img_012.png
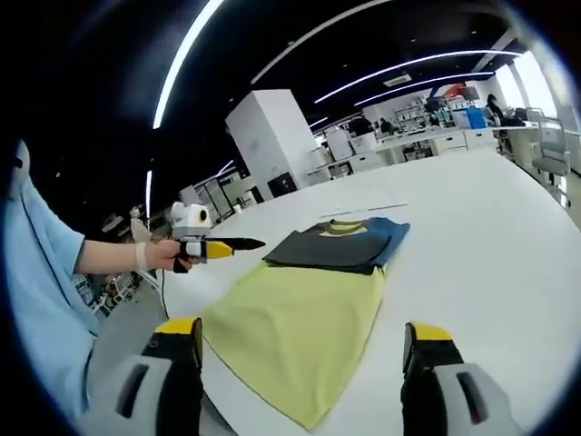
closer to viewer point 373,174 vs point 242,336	point 242,336
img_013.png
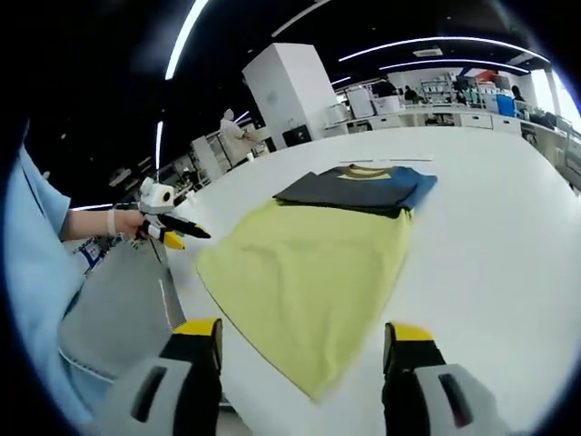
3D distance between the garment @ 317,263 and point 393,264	0.089 m
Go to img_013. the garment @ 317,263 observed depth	0.225 m
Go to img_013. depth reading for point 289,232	0.310 m
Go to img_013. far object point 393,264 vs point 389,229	point 389,229
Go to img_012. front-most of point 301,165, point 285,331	point 285,331
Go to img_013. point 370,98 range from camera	1.834 m
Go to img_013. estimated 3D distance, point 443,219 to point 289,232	0.234 m
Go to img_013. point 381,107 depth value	1.788 m
